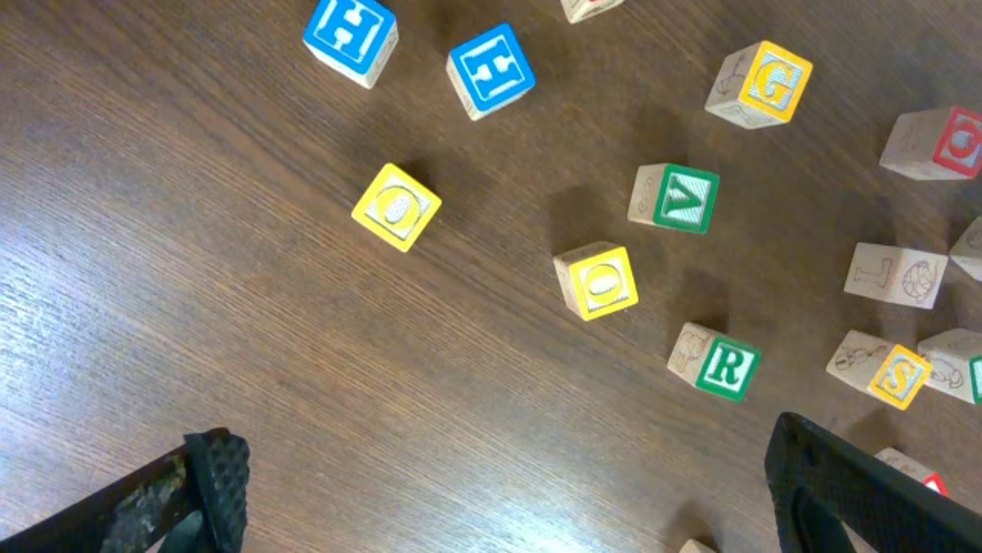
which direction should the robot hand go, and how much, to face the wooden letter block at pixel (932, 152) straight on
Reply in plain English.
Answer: Roughly 23 cm right and 2 cm up.
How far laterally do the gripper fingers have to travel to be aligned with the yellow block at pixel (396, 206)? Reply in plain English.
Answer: Looks like 4 cm left.
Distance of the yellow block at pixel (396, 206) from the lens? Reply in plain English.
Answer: About 23 cm.
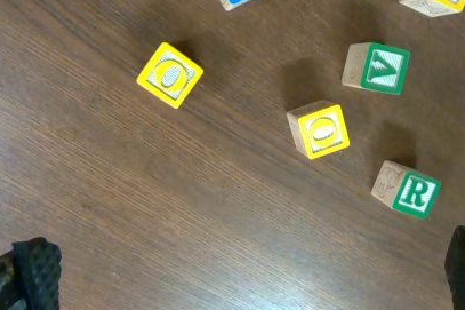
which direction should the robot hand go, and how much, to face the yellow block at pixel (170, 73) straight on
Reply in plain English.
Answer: Roughly 4 cm left and 0 cm up.
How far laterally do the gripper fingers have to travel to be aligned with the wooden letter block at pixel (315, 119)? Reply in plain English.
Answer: Looks like 5 cm right.
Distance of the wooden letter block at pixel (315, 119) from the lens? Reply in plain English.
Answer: About 24 cm.
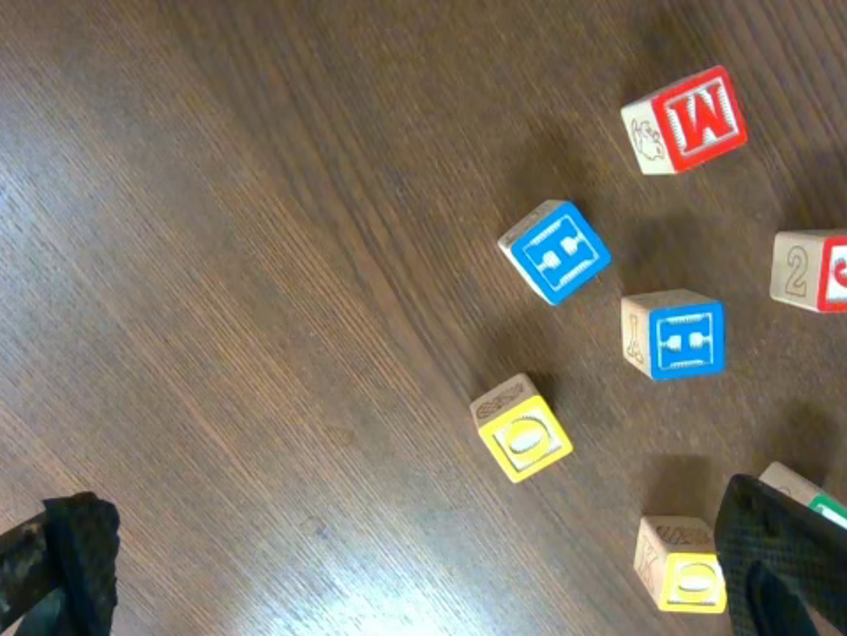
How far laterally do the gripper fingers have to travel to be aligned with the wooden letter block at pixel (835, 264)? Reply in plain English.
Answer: Looks like 17 cm right.
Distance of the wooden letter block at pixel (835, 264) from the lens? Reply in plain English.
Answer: About 22 cm.
